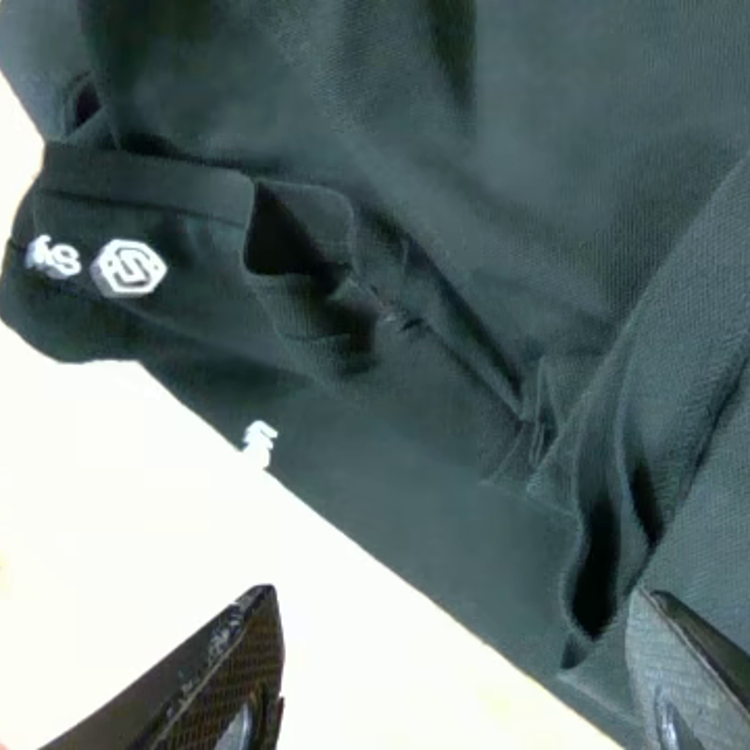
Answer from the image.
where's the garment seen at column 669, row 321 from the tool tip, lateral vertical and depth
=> 1.6 in to the right / 0.9 in up / 2.4 in forward
